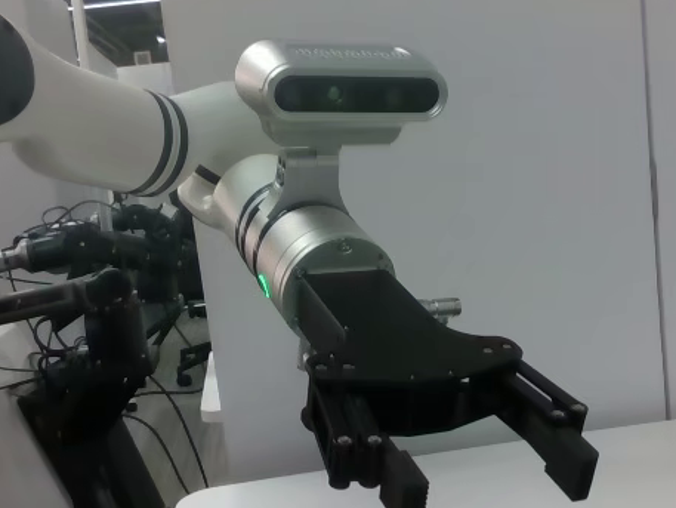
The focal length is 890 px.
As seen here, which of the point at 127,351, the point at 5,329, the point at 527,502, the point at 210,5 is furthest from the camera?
the point at 5,329

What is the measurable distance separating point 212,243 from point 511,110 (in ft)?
0.932

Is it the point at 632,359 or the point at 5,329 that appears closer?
the point at 632,359

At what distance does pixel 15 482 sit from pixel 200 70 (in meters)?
1.299

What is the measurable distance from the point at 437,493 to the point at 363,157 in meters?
0.288

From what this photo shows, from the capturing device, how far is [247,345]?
802mm

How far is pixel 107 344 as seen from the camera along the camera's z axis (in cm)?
156.0

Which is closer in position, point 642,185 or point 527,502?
point 527,502

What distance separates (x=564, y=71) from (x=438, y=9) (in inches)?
4.74

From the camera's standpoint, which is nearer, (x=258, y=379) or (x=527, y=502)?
(x=527, y=502)

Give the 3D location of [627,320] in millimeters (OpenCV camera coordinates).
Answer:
(261, 60, 806)

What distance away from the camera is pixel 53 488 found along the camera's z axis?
179.9cm

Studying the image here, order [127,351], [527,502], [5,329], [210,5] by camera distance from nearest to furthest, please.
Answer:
1. [527,502]
2. [210,5]
3. [127,351]
4. [5,329]

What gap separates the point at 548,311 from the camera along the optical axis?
0.803 m

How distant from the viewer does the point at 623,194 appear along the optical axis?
31.09 inches

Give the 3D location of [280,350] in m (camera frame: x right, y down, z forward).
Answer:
(-0.052, 0.087, 0.803)

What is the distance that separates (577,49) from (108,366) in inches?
42.40

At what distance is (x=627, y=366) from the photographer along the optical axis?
812mm

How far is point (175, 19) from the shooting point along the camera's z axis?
74.7cm

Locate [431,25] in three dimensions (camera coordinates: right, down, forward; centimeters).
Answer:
(7.8, -19.2, 76.1)

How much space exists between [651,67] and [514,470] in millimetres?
362

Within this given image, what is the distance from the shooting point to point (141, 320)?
5.235 feet

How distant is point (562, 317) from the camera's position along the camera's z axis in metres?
0.804
